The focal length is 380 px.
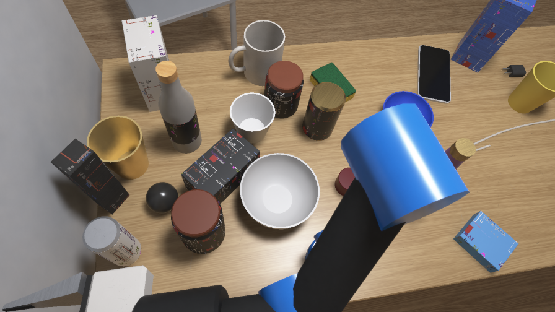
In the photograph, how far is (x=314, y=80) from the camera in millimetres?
838

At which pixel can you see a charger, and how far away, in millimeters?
(515, 70), 899 millimeters

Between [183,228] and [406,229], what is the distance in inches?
16.67

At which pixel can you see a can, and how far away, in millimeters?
(111, 241), 545 millimeters

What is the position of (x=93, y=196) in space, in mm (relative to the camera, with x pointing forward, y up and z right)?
(607, -65, -295)

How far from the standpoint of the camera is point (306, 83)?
85.8 cm

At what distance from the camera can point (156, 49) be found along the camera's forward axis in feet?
2.176

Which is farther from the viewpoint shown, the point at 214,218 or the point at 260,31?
the point at 260,31

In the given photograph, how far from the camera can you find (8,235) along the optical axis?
1.469ft

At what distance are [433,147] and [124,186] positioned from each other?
2.036 feet

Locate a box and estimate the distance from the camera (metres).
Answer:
[485, 242], 0.702 metres

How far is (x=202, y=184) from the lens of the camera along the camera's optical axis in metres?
0.660

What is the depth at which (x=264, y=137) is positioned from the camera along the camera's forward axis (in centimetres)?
78.1

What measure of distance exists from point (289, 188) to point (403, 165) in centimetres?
50.8

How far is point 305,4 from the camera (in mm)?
2255

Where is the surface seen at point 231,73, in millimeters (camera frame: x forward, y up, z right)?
(852, 185, -104)

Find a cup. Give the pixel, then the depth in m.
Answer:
[533,90], 0.799 m

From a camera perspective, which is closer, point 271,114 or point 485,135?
point 271,114

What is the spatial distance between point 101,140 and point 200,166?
182 millimetres

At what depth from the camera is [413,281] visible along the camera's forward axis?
2.255 ft
